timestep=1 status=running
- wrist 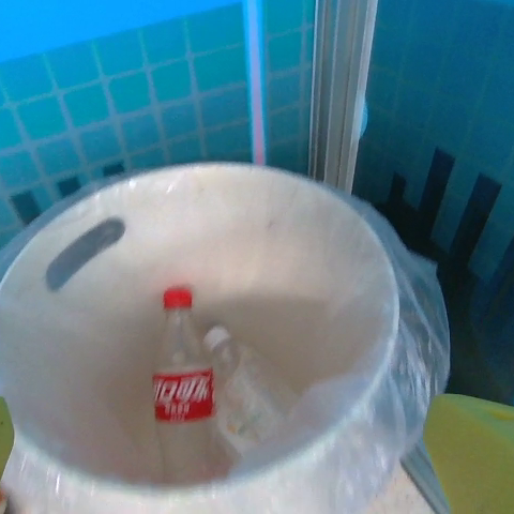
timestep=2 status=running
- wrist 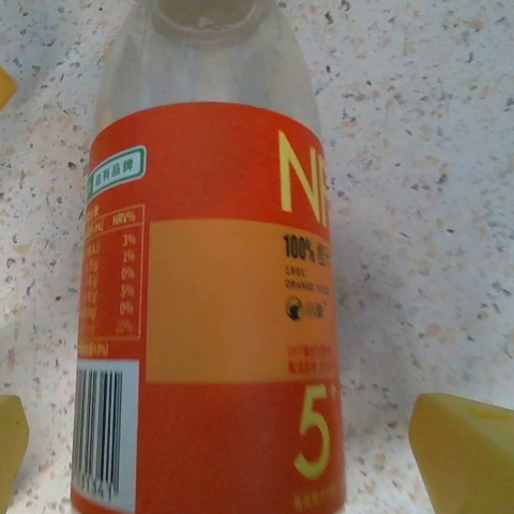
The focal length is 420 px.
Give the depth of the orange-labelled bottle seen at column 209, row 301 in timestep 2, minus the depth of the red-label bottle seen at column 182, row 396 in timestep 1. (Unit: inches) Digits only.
-13

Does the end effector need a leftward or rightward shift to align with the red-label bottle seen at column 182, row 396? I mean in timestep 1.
left

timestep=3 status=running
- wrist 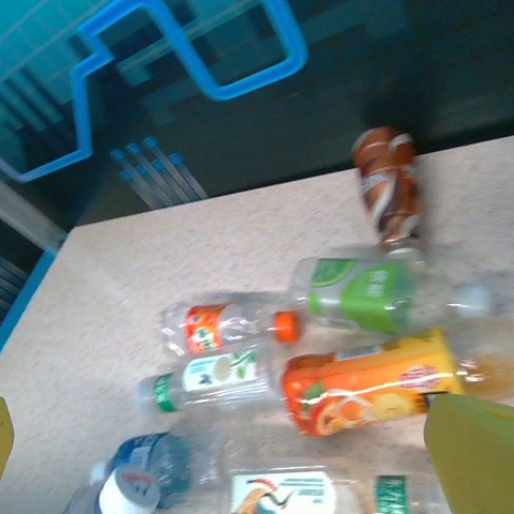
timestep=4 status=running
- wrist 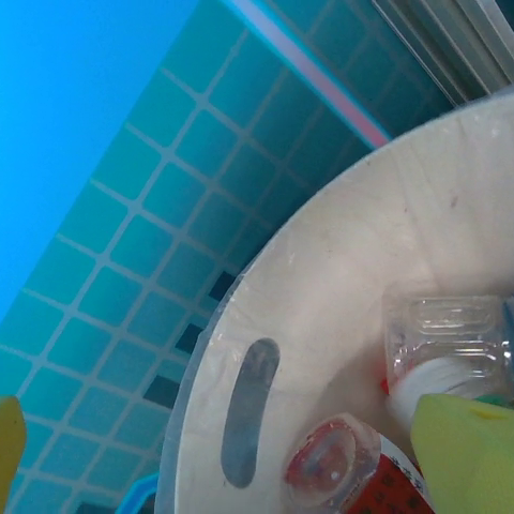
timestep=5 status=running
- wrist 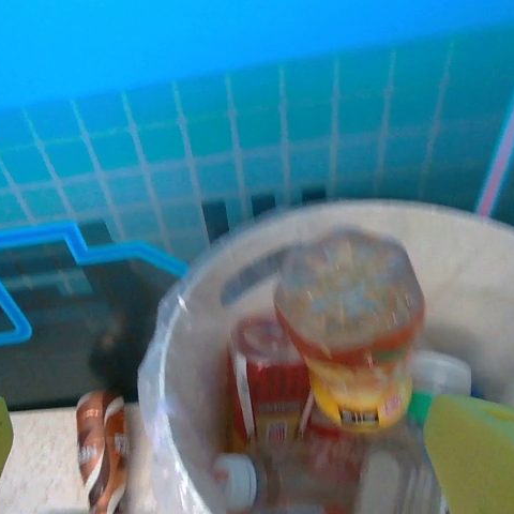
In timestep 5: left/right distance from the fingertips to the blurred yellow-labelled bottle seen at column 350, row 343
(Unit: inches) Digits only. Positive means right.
2

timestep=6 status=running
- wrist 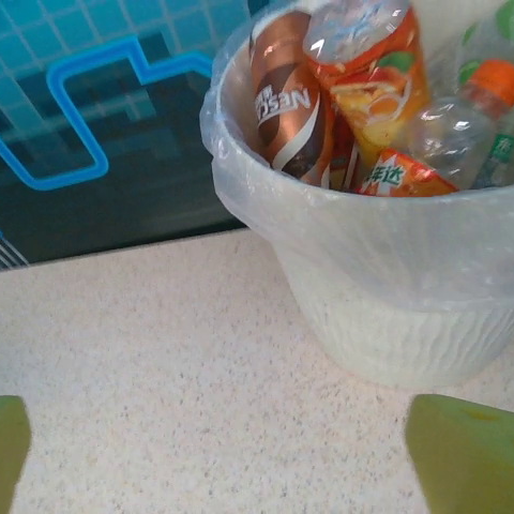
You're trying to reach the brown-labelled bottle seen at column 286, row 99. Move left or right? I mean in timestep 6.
right

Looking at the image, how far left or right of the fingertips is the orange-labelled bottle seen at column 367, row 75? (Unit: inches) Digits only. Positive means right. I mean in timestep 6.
4

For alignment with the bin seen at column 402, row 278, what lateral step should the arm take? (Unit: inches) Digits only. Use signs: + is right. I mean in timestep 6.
4

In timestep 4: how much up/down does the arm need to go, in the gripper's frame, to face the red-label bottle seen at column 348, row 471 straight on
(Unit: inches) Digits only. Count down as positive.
5

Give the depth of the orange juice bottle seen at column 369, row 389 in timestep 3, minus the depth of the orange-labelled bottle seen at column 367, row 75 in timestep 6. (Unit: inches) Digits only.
2

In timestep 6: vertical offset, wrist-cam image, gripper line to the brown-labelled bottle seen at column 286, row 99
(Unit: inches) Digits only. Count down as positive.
-2

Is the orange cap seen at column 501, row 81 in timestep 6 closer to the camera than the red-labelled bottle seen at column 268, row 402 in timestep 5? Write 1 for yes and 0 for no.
1

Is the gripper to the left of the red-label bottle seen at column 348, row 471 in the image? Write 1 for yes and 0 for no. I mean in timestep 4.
1

